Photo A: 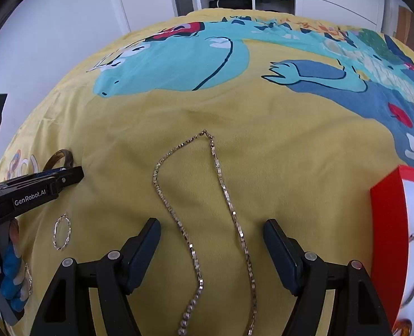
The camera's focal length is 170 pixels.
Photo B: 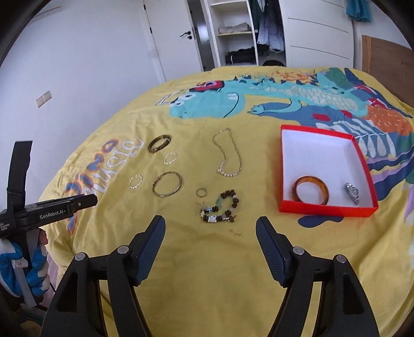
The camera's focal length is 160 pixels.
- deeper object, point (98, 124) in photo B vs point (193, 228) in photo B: Point (98, 124) in photo B.
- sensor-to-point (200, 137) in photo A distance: 144 millimeters.
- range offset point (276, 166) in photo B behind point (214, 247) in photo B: 82 millimeters.
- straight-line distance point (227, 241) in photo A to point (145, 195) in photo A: 69 millimeters.
